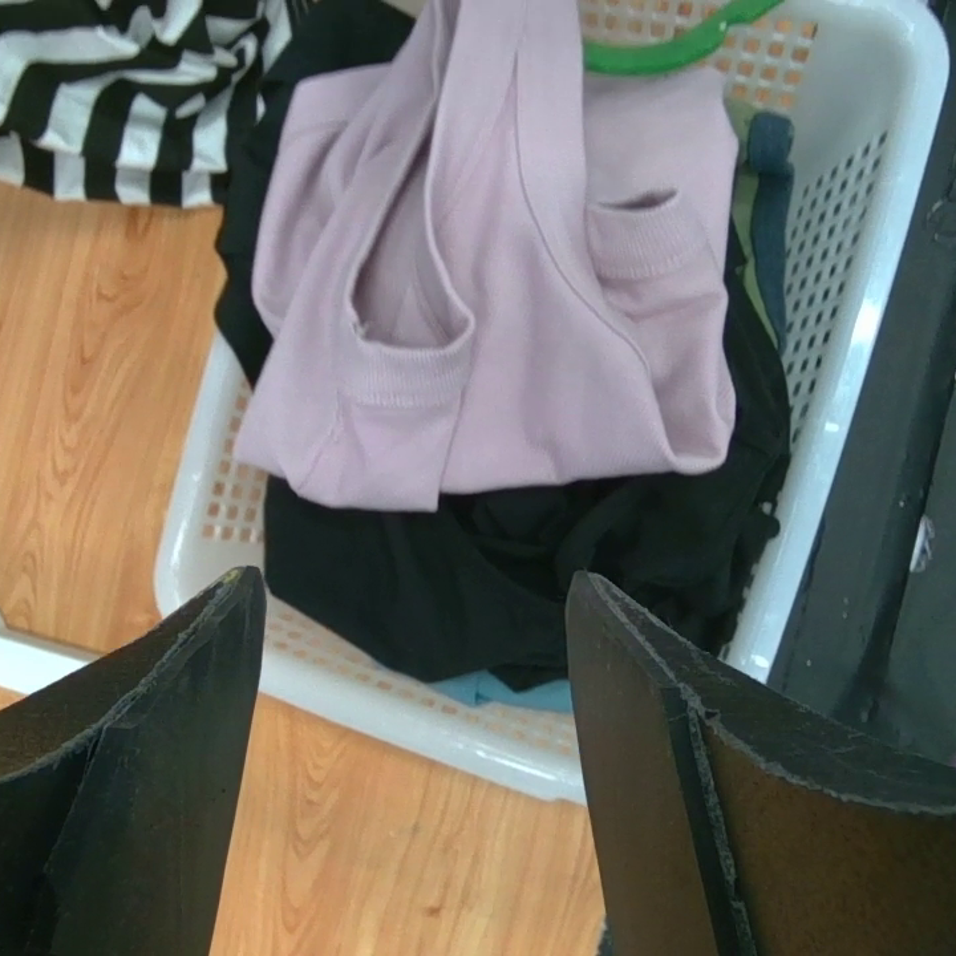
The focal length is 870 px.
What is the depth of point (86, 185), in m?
0.495
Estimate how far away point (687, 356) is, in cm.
29.5
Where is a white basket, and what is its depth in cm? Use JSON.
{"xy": [841, 61], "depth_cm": 36.0}
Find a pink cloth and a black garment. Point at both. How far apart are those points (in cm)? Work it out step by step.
Pink cloth: pixel (493, 247), depth ~ 30.6 cm
Black garment: pixel (440, 586), depth ~ 35.2 cm
Offset across the image ~ 12.7 cm
Depth offset = 35.2 - 30.6 = 4.6 cm
Total distance = sqrt(offset across the image**2 + depth offset**2) = sqrt(12.7**2 + 4.6**2) = 13.5 cm
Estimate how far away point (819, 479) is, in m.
0.334
